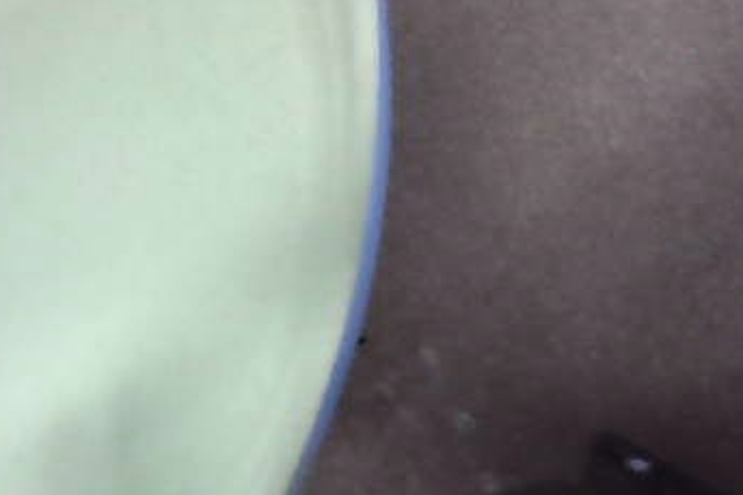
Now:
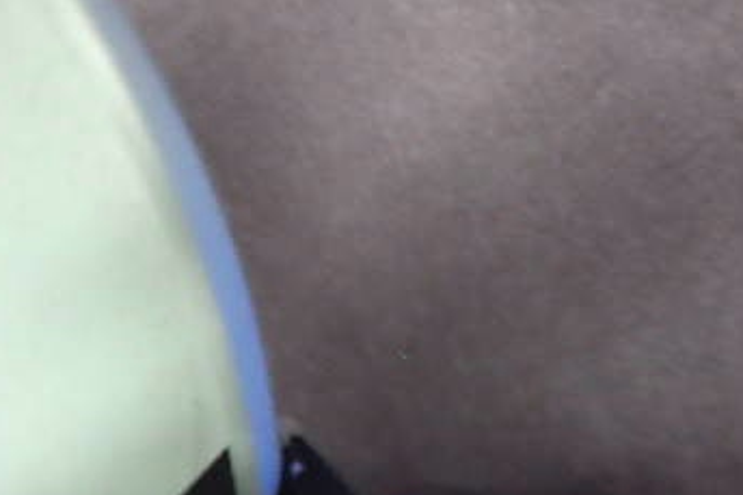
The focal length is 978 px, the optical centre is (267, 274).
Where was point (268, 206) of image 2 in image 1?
[450, 193]
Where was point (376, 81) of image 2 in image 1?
[576, 66]
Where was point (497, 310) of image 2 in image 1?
[701, 309]
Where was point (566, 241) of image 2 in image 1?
out of view
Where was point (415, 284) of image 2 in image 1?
[609, 278]
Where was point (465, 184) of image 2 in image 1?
[671, 176]
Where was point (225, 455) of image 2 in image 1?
on the gripper
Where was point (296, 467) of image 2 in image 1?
on the gripper
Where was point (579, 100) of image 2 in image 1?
out of view
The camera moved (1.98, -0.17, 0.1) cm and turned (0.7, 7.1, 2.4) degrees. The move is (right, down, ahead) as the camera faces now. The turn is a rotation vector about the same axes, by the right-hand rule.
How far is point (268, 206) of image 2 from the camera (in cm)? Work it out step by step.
In image 1: (450, 193)
Lens distortion: small
Without the rotation = (450, 193) rotated by (-0.7, -7.1, -2.4) degrees = (323, 201)
Parallax in x = 323 - 268 = 55 px
Pixels from centre = 323 - 267 = 56 px
Depth = (focal length · move right - pixels from centre · move ahead) / parallax = (978 · 1.98 - 56 · 0.1) / 55 = (1936.44 - 5.6) / 55 = 1930.84 / 55 = 35.1 cm
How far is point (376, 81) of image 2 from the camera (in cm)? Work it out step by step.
In image 1: (576, 66)
Lens distortion: small
Without the rotation = (576, 66) rotated by (-0.7, -7.1, -2.4) degrees = (438, 75)
Parallax in x = 438 - 376 = 62 px
Pixels from centre = 438 - 267 = 171 px
Depth = (focal length · move right - pixels from centre · move ahead) / parallax = (978 · 1.98 - 171 · 0.1) / 62 = (1936.44 - 17.1) / 62 = 1919.34 / 62 = 31.0 cm
